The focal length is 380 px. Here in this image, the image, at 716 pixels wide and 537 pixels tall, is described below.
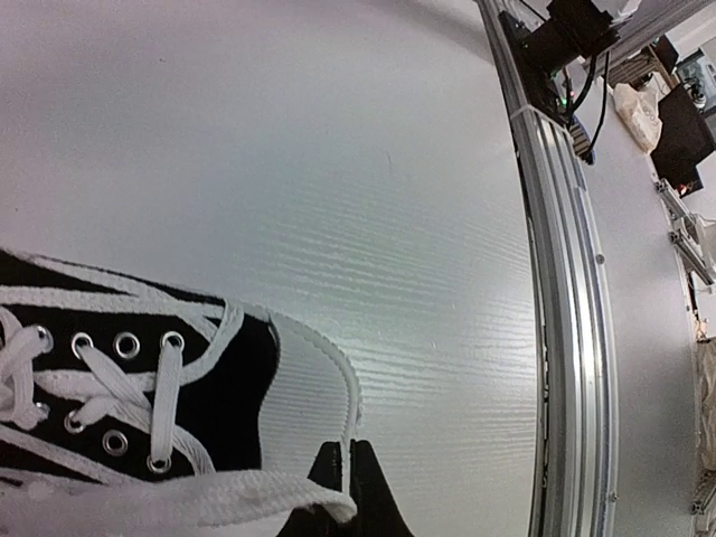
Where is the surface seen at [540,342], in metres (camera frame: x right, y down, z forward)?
(0.156, 0.065, 0.277)

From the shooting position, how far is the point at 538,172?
341mm

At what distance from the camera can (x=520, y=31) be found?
441mm

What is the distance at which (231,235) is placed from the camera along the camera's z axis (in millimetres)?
184

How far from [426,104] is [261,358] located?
0.250m

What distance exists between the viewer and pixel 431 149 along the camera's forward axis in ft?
0.910

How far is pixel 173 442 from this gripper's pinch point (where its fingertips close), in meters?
0.058

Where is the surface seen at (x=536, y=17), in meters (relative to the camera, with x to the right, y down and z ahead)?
(0.330, -0.427, 0.514)

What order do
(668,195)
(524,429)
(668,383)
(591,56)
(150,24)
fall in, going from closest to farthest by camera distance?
(150,24), (524,429), (591,56), (668,383), (668,195)

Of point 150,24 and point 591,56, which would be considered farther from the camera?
point 591,56

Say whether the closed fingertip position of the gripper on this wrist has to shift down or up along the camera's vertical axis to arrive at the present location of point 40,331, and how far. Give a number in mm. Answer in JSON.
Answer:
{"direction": "up", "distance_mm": 33}

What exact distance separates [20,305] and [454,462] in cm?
23.0

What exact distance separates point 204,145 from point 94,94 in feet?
0.244

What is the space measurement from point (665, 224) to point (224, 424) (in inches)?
32.91

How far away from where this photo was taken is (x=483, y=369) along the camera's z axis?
23.8cm

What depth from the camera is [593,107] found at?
0.528 meters

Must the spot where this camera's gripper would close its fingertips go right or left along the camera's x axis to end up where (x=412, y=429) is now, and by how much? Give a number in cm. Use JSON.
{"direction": "right", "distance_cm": 3.7}

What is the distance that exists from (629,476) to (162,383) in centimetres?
45.0

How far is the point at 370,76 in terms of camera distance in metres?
0.272

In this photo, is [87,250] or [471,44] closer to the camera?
[87,250]

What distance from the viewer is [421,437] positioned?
7.87 inches

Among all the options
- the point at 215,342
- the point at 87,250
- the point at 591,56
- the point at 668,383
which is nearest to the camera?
the point at 215,342

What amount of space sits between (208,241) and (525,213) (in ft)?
0.881

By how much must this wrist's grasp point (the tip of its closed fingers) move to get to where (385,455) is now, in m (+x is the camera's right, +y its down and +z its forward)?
(0.021, 0.051, 0.094)

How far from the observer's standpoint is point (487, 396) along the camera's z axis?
0.764 feet

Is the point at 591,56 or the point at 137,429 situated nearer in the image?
the point at 137,429

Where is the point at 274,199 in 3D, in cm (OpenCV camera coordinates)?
(-3.9, -3.4, 20.2)
